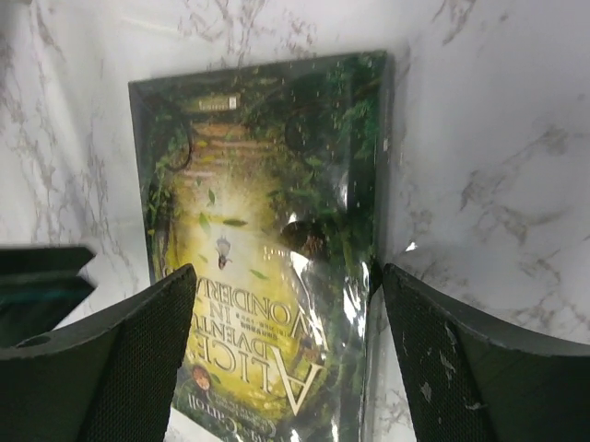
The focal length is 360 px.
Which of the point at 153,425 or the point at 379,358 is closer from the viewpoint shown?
the point at 153,425

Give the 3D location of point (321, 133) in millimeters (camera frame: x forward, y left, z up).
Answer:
(137, -11, 34)

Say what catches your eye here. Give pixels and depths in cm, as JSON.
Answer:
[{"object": "green-gold book", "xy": [267, 184], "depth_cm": 15.7}]

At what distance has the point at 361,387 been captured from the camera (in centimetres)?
15.3

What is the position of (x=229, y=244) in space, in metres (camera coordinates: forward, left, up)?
(0.180, 0.032, -0.011)

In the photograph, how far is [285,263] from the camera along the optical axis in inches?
6.36

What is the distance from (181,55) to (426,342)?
183 mm

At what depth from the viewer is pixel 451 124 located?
12.5cm

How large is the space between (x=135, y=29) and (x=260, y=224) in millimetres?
146

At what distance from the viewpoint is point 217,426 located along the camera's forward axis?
0.731ft

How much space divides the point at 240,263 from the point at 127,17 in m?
0.163

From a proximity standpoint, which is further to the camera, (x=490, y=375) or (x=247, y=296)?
(x=247, y=296)

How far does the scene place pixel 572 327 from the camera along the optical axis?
4.61 inches

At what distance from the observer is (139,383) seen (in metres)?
0.095

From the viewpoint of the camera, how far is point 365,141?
129 mm

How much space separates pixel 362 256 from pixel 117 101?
0.195 m

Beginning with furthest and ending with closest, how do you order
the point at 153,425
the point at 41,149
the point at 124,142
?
the point at 41,149, the point at 124,142, the point at 153,425

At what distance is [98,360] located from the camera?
7.5cm
